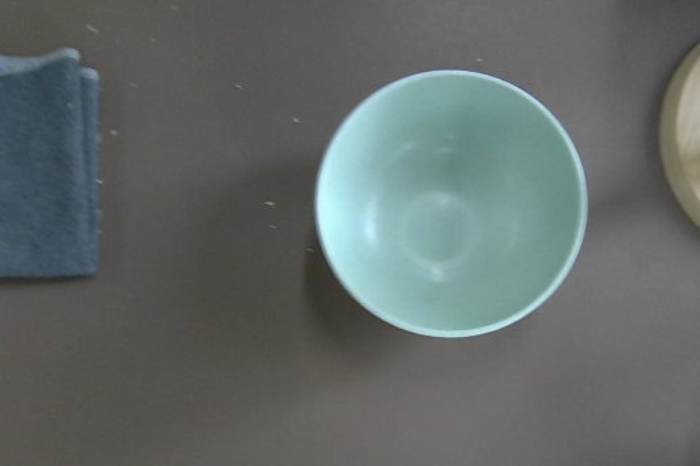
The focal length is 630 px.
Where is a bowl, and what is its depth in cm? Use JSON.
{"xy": [450, 200], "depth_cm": 36.0}
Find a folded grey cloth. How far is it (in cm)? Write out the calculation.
Pixel: (31, 166)
Edges: (38, 57), (38, 279)
Size in the image = 279 - 57 = 222 px
Real size ≈ 12.3 cm
Distance from the camera = focal length · real size / size in the image = 630 · 12.3 / 222 = 34.9 cm
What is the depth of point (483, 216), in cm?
36.0
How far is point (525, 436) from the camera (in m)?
0.363
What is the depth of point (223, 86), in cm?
36.3
